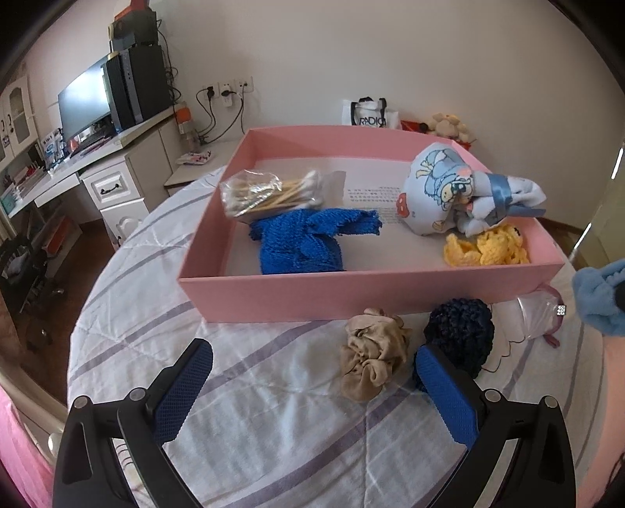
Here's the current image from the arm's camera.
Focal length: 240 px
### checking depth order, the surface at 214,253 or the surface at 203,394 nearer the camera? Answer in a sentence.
Out of the surface at 214,253 and the surface at 203,394, closest to the camera is the surface at 203,394.

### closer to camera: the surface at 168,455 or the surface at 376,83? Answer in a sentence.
Between the surface at 376,83 and the surface at 168,455, the nearer to the camera turns out to be the surface at 168,455.

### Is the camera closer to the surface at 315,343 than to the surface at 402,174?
Yes

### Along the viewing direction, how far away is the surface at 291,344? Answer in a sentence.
The depth of the surface at 291,344 is 17.3 centimetres.

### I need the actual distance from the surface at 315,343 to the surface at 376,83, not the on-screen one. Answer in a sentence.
The direct distance between the surface at 315,343 and the surface at 376,83 works out to 149.3 centimetres.

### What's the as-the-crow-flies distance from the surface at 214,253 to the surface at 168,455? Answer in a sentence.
The surface at 214,253 and the surface at 168,455 are 17.0 centimetres apart.

